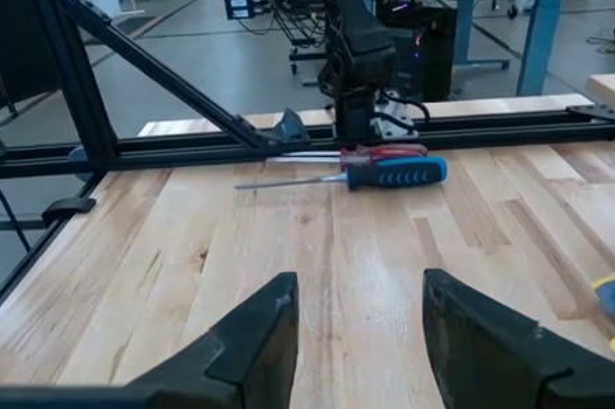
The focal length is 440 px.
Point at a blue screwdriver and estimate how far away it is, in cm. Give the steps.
Position in the image: (403, 171)
Opposite edges: (237, 189), (446, 168)
Size in the image = √((446 - 237)² + (189 - 168)²) = 210 px
Real size ≈ 26.0 cm
Distance = focal length · real size / size in the image = 440 · 26.0 / 210 = 54.5 cm
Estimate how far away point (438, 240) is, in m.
0.453
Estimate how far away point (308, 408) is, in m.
0.307
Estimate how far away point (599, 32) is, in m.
3.741
